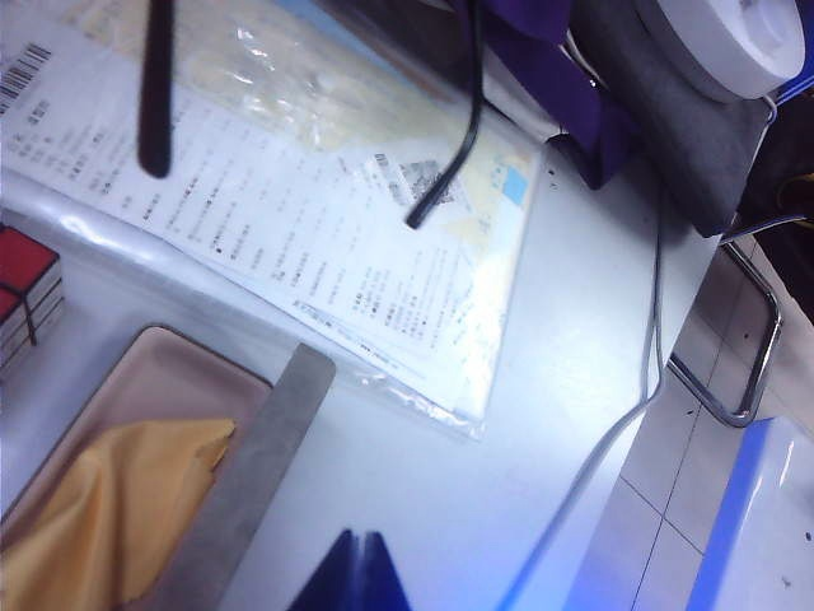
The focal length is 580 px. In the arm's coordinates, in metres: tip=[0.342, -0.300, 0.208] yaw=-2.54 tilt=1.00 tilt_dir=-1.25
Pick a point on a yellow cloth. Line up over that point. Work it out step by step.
Yellow cloth: pixel (103, 511)
Going straight down, the gripper lands at: (251, 554)
Error right in the image: about -0.047 m
Error up in the image: about 0.016 m
Image right, in the arm's axes = (cos(yaw), sin(yaw)) = (cos(-2.54), sin(-2.54)) = (-0.824, -0.566)
Image up, in the arm's axes = (-sin(yaw), cos(yaw)) = (0.566, -0.824)
Move = error right * image right + error up * image up = -0.047 * (-0.824, -0.566) + 0.016 * (0.566, -0.824) = (0.048, 0.013) m
Target = tip + move = (0.342, -0.300) + (0.048, 0.013) = (0.390, -0.287) m
Length of the move = sqrt(0.048^2 + 0.013^2) = 0.050 m
Already lined up (within 0.02 m)? 0.050 >= 0.02, so no
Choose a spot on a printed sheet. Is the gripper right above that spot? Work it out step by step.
Printed sheet: pixel (319, 243)
Going straight down, the gripper lands at: (251, 554)
Error right in the image: about 0.024 m
Error up in the image: about 0.151 m
Image right, in the arm's axes = (cos(yaw), sin(yaw)) = (cos(-2.54), sin(-2.54)) = (-0.824, -0.566)
Image up, in the arm's axes = (-sin(yaw), cos(yaw)) = (0.566, -0.824)
Move = error right * image right + error up * image up = 0.024 * (-0.824, -0.566) + 0.151 * (0.566, -0.824) = (0.066, -0.138) m
Target = tip + move = (0.342, -0.300) + (0.066, -0.138) = (0.408, -0.438) m
Length of the move = sqrt(0.066^2 + (-0.138)^2) = 0.153 m
Lined up (within 0.02 m)? 0.153 >= 0.02, so no
